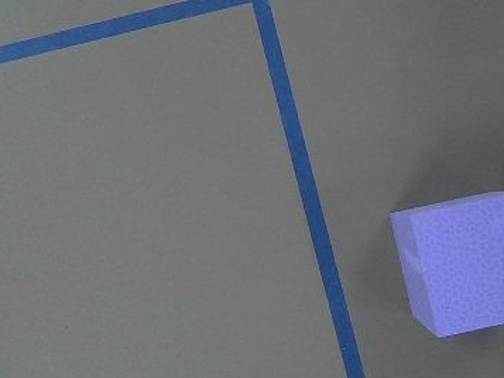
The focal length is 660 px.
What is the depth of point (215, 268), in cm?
38.2
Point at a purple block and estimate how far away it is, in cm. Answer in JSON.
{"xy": [475, 268], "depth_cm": 31.8}
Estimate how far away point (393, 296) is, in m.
0.38
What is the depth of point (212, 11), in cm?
38.9
